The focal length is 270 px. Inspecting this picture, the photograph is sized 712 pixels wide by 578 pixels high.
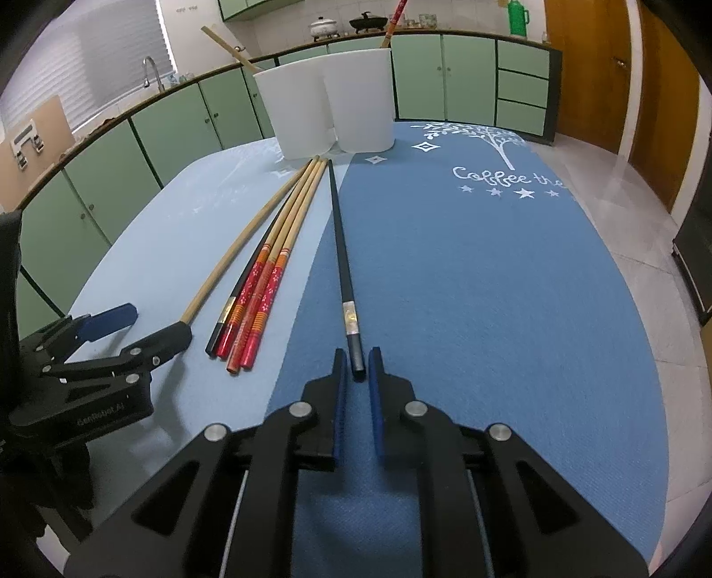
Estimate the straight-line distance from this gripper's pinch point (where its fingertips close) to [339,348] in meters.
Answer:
0.01

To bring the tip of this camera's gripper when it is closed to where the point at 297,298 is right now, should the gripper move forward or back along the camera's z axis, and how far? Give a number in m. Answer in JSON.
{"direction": "forward", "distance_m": 0.030}

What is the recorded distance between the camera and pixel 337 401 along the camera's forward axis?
0.08 metres

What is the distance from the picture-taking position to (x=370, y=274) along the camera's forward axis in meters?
0.16

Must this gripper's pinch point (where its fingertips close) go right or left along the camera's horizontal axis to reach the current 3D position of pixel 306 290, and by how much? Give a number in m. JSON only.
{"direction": "left", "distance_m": 0.031}

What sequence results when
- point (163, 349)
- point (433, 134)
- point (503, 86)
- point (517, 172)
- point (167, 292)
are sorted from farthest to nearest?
point (503, 86)
point (433, 134)
point (517, 172)
point (167, 292)
point (163, 349)

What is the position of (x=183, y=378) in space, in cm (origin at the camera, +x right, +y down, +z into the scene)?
(-10.4, 5.3, 13.3)

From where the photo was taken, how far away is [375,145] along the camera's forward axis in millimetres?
276

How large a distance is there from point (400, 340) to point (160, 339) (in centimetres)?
13.5

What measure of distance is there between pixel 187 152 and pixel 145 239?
1.40 meters

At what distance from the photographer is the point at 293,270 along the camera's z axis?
0.18 meters

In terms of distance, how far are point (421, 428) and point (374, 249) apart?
12.8cm

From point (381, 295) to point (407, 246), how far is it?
0.140ft

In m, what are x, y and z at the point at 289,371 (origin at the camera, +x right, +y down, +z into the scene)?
(-0.034, 0.041, 0.130)

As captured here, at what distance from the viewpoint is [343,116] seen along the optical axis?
9.97 inches

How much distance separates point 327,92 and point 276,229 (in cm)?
17.0

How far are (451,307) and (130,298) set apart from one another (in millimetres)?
270

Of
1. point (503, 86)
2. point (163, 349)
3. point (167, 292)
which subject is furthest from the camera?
point (503, 86)

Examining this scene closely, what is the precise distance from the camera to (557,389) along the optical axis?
98mm

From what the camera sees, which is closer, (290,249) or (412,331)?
(412,331)

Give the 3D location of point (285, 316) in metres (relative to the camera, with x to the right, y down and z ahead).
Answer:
(-0.041, 0.015, 0.153)

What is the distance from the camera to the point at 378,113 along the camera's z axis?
0.806 ft

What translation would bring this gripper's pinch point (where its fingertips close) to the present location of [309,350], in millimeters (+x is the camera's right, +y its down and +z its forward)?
(-25, -6, 7)

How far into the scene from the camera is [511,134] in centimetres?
29.5

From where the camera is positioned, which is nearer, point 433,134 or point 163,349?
point 163,349

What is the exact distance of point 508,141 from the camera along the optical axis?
27.5cm

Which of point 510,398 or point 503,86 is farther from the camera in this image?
point 503,86
